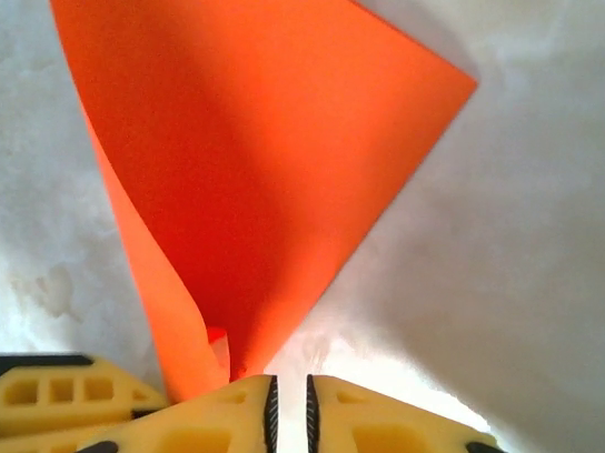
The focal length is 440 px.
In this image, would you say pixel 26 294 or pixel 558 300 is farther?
pixel 26 294

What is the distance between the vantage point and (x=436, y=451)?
0.061 m

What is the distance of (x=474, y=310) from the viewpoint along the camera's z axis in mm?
91

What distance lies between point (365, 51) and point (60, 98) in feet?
0.471

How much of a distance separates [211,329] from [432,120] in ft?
0.282

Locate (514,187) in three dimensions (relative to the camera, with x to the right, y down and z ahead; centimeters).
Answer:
(4.0, -0.7, 8.3)

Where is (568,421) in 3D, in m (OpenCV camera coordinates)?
(0.051, 0.037, 0.083)

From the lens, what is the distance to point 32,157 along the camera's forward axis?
7.97 inches

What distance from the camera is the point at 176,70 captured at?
4.64 inches

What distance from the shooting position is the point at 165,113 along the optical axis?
0.122 m

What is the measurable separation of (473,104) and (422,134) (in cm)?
1.1

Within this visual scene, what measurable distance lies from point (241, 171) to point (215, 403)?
6.0cm

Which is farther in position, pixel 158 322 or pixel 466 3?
pixel 158 322

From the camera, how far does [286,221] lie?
0.111m

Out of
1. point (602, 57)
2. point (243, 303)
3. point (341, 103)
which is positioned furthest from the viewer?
point (243, 303)

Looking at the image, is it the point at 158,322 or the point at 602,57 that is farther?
the point at 158,322

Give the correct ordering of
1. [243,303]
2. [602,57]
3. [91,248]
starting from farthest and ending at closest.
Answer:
[91,248] → [243,303] → [602,57]

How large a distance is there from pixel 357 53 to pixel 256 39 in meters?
0.027

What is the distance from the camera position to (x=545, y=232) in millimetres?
81

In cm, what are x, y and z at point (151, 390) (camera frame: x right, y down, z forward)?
(-5.5, 6.0, 15.7)

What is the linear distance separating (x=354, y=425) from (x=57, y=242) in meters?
0.181

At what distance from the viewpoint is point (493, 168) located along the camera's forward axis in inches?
3.34

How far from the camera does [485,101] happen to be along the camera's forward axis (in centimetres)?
8.4
